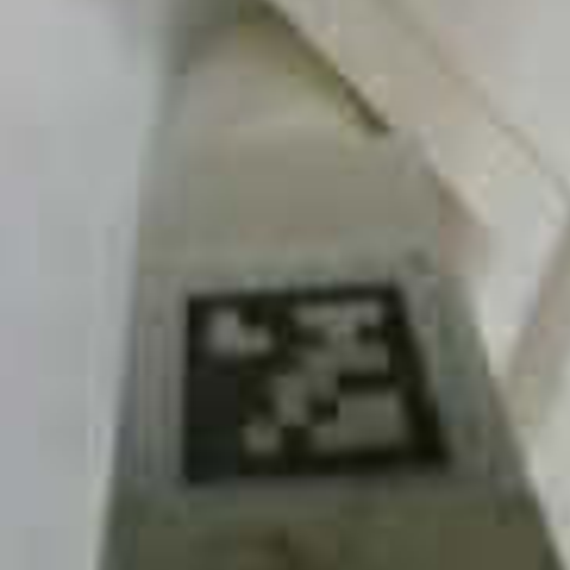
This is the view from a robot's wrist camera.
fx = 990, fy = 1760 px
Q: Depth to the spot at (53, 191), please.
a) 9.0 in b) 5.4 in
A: b) 5.4 in
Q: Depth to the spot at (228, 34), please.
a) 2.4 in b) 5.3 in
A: b) 5.3 in
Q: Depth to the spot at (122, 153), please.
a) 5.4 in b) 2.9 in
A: a) 5.4 in
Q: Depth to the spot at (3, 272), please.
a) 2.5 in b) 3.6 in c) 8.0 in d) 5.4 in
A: d) 5.4 in
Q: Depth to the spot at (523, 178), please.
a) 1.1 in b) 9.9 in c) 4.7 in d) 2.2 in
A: c) 4.7 in
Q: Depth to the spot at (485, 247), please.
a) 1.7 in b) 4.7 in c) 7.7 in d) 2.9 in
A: b) 4.7 in
